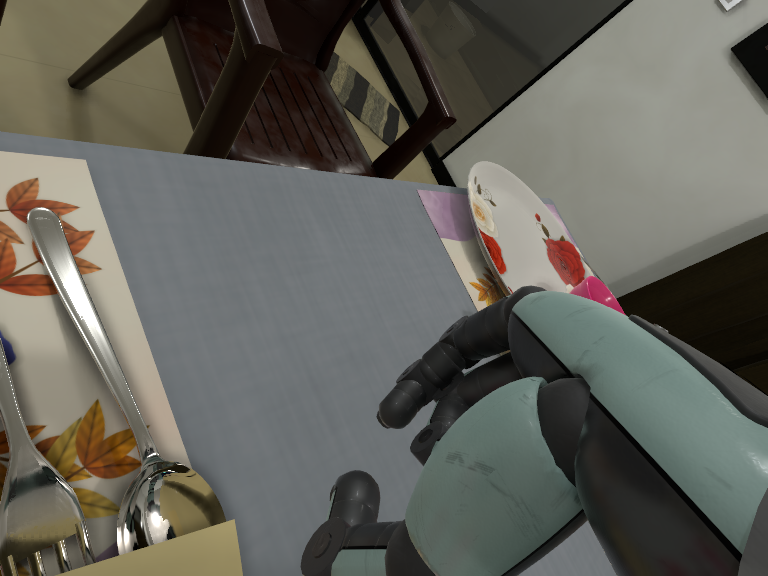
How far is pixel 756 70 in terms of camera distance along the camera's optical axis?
1531mm

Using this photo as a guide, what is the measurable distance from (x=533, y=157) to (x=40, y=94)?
5.824 feet

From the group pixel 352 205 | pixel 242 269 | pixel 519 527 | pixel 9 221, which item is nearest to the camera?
pixel 519 527

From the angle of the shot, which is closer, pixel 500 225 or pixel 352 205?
pixel 352 205

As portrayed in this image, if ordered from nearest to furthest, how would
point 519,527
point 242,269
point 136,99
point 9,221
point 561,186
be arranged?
point 519,527
point 9,221
point 242,269
point 136,99
point 561,186

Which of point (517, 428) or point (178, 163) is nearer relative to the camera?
point (517, 428)

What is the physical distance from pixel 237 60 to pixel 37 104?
71.6cm

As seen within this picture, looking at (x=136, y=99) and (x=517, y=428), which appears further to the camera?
(x=136, y=99)

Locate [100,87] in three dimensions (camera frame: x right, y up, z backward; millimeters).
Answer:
(-741, 524, -1187)

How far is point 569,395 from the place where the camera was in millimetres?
73

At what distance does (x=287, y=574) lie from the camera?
0.694 ft

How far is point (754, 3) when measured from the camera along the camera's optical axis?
153.1cm

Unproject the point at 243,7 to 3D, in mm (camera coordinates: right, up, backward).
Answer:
(-194, 388, -628)

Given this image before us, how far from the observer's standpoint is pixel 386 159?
1.100 meters

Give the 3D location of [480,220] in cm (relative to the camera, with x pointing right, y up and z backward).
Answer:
(11.6, 8.1, -54.7)

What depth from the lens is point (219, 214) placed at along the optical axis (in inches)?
11.20

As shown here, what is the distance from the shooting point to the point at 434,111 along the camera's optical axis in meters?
1.017

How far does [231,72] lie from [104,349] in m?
0.591

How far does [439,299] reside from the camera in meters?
0.414

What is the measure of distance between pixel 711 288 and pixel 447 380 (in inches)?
71.25

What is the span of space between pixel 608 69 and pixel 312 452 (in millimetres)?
2068

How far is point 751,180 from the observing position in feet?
5.208

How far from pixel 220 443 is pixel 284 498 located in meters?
0.043
